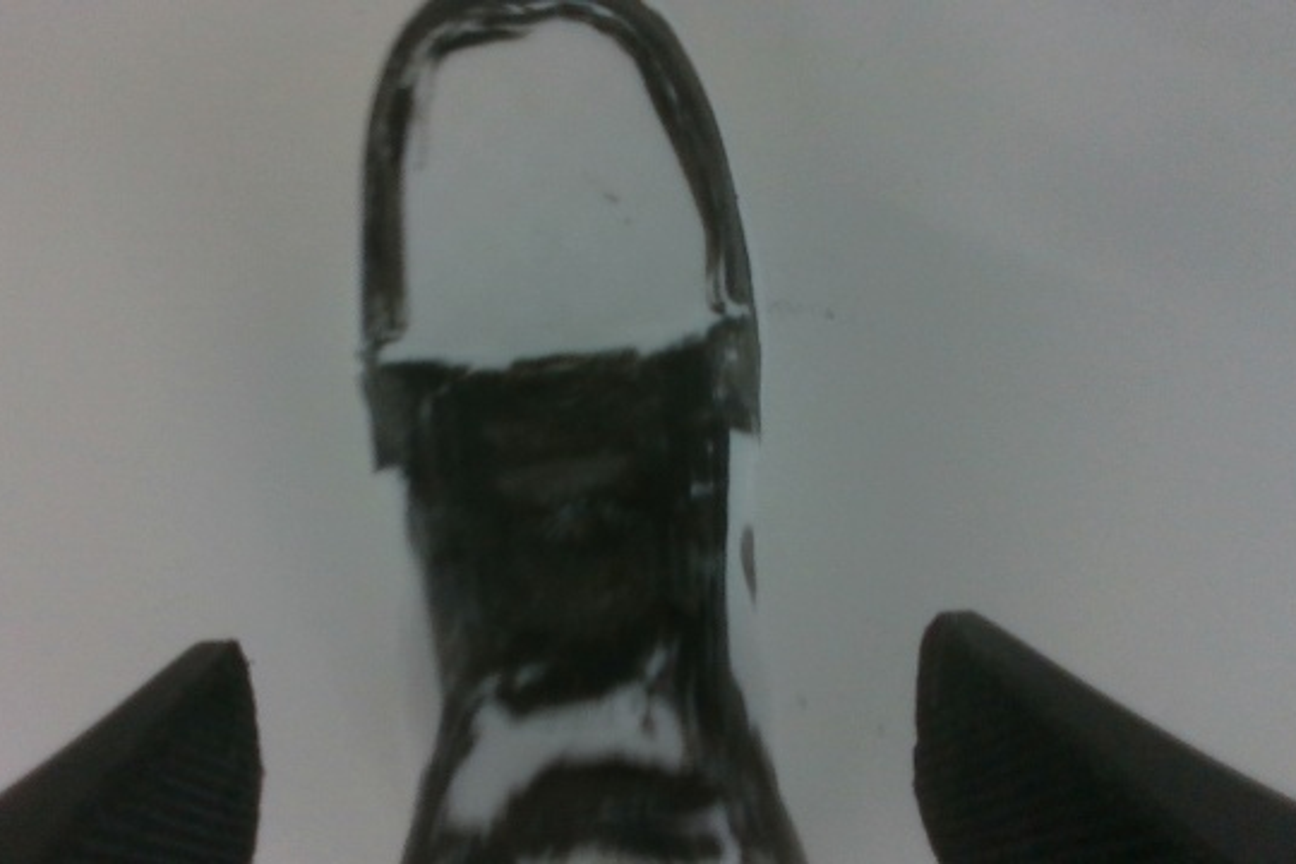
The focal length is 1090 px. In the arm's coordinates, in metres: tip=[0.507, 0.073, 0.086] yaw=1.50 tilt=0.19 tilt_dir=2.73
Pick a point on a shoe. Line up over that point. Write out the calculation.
Shoe: pixel (560, 457)
Going straight down, the gripper lands at: (587, 683)
Gap right in the picture ≈ -0.002 m
Gap up in the picture ≈ 0.026 m
Picture right, in the arm's axes = (cos(yaw), sin(yaw)) = (cos(1.50), sin(1.50)) = (0.071, 0.997)
Picture up, in the arm's axes = (-sin(yaw), cos(yaw)) = (-0.997, 0.071)
Move = gap right × picture right + gap up × picture up = -0.002 × (0.071, 0.997) + 0.026 × (-0.997, 0.071) = (-0.026, 0.000) m
Target = tip + move = (0.507, 0.073) + (-0.026, 0.000) = (0.481, 0.073) m
Distance to move = √((-0.026)² + 0.000²) = 0.026 m
Lined up before the move (within 0.02 m)? 0.026 ≥ 0.02, so no
